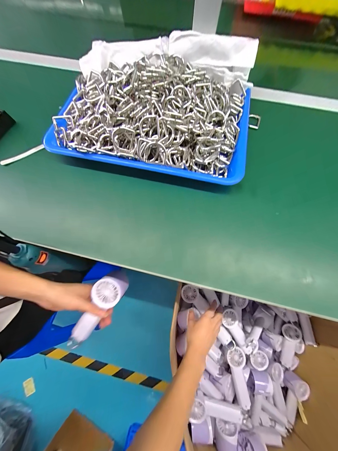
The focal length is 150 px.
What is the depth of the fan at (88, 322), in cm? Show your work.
Opposite edges: (124, 274), (66, 344)
Real size ~ 20.9 cm
Size in pixels = sqrt((124 - 66)**2 + (344 - 274)**2) = 91 px
Depth = focal length * real size / size in pixels = 150 * 20.9 / 91 = 34.5 cm
